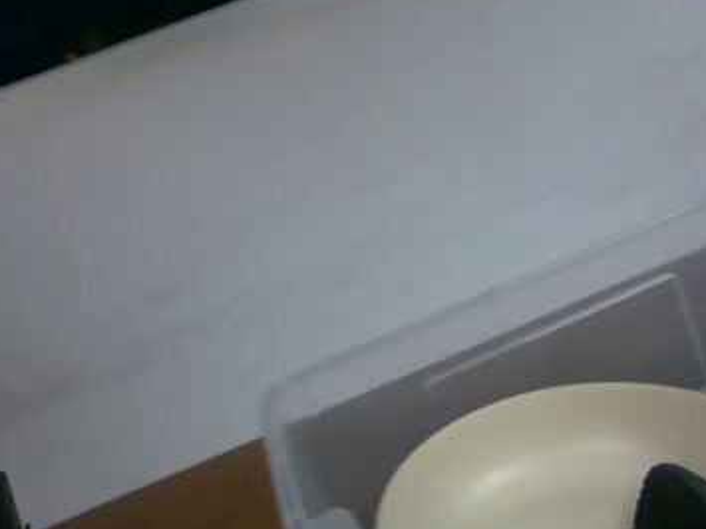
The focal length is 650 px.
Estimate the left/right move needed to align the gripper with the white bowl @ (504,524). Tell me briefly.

9.5 cm to the right or so.

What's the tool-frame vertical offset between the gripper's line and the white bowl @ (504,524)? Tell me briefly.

About 21.6 cm down.

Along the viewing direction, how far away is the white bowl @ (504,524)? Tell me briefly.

It's about 36.5 cm away.

